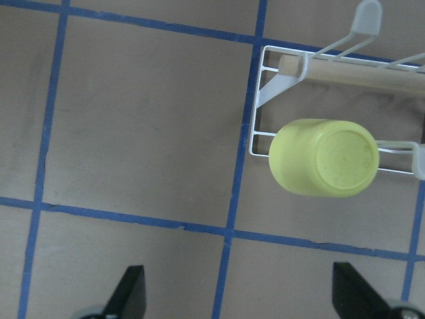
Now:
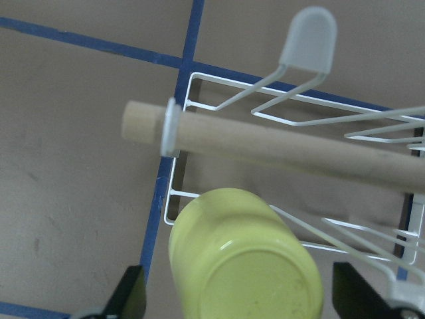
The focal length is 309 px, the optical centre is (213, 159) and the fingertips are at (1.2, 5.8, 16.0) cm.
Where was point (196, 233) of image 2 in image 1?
[303, 133]
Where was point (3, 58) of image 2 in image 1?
[129, 46]
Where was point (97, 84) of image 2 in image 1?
[196, 59]
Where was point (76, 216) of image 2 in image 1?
[187, 154]
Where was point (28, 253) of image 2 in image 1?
[157, 181]
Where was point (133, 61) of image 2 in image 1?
[219, 41]
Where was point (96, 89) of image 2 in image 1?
[195, 63]
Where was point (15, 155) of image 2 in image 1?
[142, 114]
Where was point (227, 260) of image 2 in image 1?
[326, 138]
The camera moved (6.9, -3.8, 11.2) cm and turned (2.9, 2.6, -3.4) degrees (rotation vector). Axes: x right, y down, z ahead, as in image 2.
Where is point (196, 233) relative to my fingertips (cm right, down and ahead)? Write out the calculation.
Match in image 1: (303, 133)
Lens distortion: small
Without the rotation = (303, 133) rotated by (-2.9, -2.6, 3.4) degrees = (289, 154)
Disparity in x = 289 - 196 = 93 px
Pixels from centre = 289 - 213 = 76 px
Depth = (focal length × move right - pixels from centre × move ahead) / disparity = (309 × 6.9 - 76 × 11.2) / 93 = (2132.1 - 851.2) / 93 = 1280.9 / 93 = 13.8 cm
Right of the camera = (x - centre x) × depth / focal length = (196 - 213) × 13.8 / 309 = -0.8 cm
Down from the camera = (y - centre y) × depth / focal length = (233 - 159) × 13.8 / 309 = 3.3 cm
From the fingertips = (right, down, depth) - fingertips = (-0.8, 3.3, 13.8) - (1.2, 5.8, 16.0) = (-2.0, -2.5, -2.2) cm
Between the fingers? no
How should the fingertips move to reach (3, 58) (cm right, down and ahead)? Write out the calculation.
Match in image 1: (129, 46)
Lens distortion: small
Without the rotation = (129, 46) rotated by (-2.9, -2.6, 3.4) degrees = (122, 57)
Disparity in x = 122 - 3 = 119 px
Pixels from centre = 122 - 213 = -91 px
Depth = (focal length × move right - pixels from centre × move ahead) / disparity = (309 × 6.9 - (-91) × 11.2) / 119 = (2132.1 - (-1019.2)) / 119 = 3151.3 / 119 = 26.5 cm
Right of the camera ≈ -18.2 cm
Down from the camera ≈ -8.7 cm
From the fingertips = (right, down, depth) - fingertips = (-18.2, -8.7, 26.5) - (1.2, 5.8, 16.0) = (-19.4, -14.5, 10.5) cm
Between the fingers? no
